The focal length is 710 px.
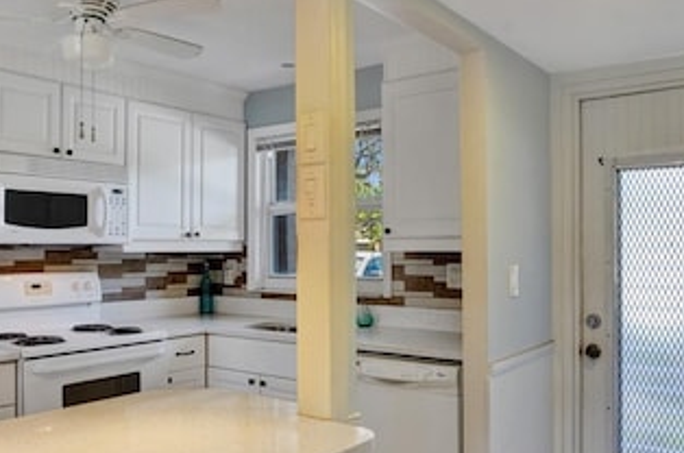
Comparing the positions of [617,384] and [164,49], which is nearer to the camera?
[164,49]

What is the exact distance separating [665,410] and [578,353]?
0.42 m

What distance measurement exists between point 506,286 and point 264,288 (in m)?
1.80

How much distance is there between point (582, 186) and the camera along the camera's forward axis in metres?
3.39

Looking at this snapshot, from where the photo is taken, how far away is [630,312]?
328 centimetres

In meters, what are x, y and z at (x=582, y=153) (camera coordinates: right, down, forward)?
(1.11, -0.34, 3.40)

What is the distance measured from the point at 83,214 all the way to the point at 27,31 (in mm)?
918

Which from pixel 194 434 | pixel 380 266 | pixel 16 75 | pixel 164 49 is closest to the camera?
pixel 194 434

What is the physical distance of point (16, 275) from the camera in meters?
3.46

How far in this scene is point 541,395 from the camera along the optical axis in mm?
3273

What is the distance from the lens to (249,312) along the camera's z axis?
4.36m

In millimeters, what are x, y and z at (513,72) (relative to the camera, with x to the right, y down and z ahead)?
(711, -643, 3050)

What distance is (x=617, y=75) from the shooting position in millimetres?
3272

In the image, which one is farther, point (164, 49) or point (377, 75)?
point (377, 75)

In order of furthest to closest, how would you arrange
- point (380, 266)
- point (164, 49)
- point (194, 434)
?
1. point (380, 266)
2. point (164, 49)
3. point (194, 434)

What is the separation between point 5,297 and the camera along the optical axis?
11.0ft

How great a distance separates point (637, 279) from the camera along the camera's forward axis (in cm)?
326

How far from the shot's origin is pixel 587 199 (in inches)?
133

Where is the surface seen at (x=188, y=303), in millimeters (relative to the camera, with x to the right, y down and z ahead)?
(-977, 491, 4410)

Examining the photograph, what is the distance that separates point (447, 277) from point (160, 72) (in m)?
1.88

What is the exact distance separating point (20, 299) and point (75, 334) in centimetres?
33

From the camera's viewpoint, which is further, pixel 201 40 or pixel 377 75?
pixel 377 75

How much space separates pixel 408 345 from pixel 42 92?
2.08m
